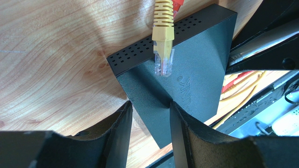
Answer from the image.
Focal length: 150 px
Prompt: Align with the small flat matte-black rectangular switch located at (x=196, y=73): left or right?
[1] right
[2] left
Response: [1] right

